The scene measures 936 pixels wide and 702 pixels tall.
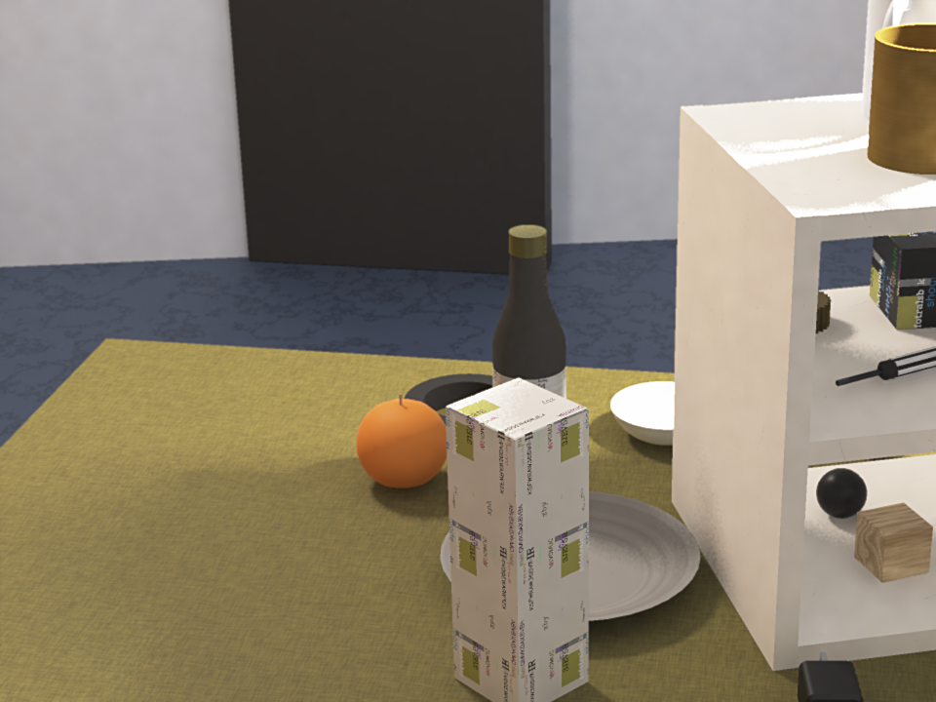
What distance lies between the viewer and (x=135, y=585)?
141.0cm

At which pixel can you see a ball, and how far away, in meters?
[841,492], 1.421 meters

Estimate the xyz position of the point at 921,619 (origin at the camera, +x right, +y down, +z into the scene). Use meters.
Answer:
(0.325, 0.193, 1.306)

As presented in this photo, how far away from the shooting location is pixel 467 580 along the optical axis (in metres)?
1.236

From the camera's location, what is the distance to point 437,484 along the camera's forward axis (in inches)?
61.07

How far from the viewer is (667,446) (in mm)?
1606

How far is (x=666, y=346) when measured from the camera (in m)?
4.153

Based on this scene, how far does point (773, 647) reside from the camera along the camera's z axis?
1275 millimetres

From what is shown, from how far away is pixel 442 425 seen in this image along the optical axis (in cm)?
153.1

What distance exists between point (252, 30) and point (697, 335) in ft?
10.654

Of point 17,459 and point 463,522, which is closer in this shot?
point 463,522

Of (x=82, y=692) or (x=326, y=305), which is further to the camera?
(x=326, y=305)

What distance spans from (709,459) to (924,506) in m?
0.198

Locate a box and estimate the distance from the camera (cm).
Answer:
(519, 542), 118.2 cm

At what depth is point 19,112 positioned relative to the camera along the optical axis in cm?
456.9

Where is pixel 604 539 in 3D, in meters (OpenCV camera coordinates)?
(0.109, 0.150, 1.449)

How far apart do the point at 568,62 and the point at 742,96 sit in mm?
456

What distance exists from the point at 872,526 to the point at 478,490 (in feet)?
1.100

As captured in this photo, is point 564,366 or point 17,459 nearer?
point 564,366
